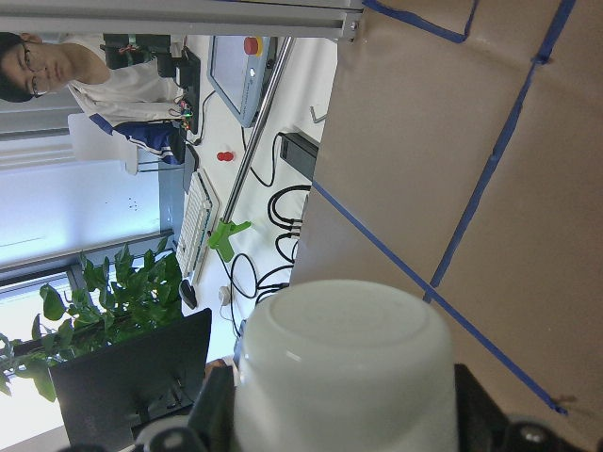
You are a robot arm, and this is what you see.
**Distance between the surface at (487, 378) and the surface at (194, 293) please
A) 46.8 inches
B) 13.3 inches
C) 24.9 inches**
A) 46.8 inches

**What's the depth of the surface at (444, 169) in this frame?
A) 4.0 inches
B) 17.2 inches
C) 8.4 inches**
B) 17.2 inches

**how much behind the surface at (122, 423) is the surface at (194, 293)
A) 30.2 inches
B) 76.1 inches
C) 48.0 inches
D) 19.1 inches**
D) 19.1 inches

**How far is it from the surface at (444, 169) over to the surface at (302, 377)?
A) 7.1 inches
B) 14.7 inches**
B) 14.7 inches

